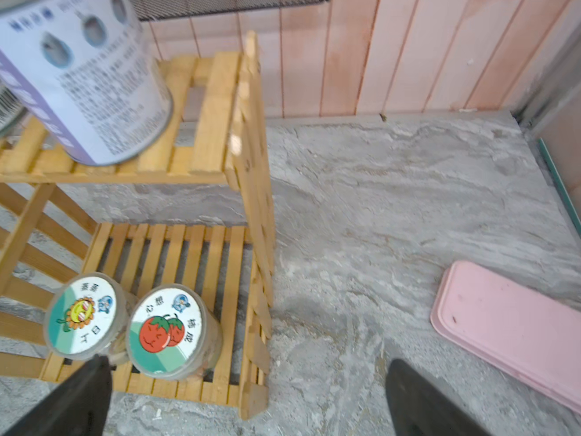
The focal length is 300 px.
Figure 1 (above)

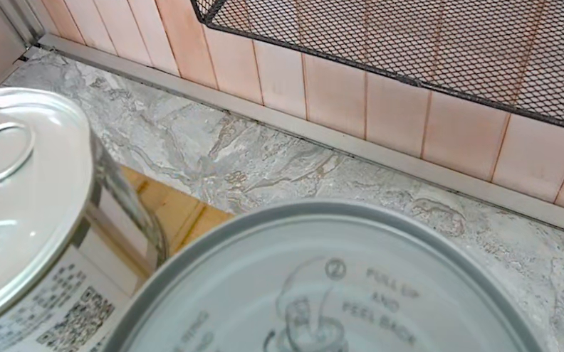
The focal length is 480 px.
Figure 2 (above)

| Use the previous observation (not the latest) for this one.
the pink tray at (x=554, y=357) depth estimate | 14 inches |
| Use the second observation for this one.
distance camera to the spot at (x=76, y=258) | 5 inches |
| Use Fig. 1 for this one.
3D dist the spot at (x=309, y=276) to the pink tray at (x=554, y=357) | 10 inches |
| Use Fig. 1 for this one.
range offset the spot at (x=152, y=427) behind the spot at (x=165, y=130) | 6 inches |
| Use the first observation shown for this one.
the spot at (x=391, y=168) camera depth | 20 inches |
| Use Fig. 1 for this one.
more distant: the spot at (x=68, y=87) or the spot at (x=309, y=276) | the spot at (x=309, y=276) |
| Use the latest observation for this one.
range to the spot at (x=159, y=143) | 24 inches |
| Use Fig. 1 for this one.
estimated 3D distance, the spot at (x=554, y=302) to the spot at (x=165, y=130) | 18 inches |
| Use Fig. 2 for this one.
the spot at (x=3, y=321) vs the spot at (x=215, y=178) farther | the spot at (x=215, y=178) |
